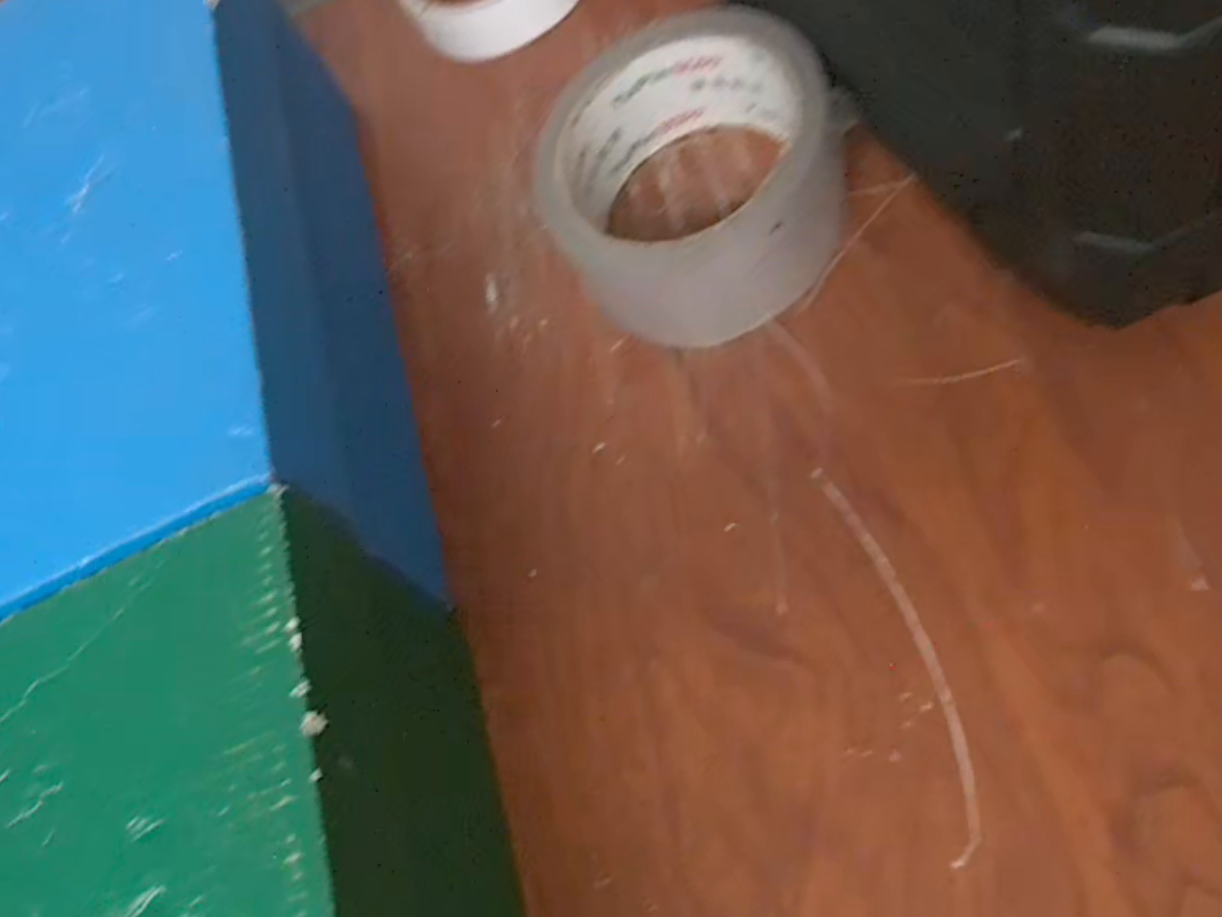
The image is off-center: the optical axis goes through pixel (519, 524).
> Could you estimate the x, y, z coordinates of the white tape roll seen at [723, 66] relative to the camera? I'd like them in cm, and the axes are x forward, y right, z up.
(37.1, 7.9, 14.3)
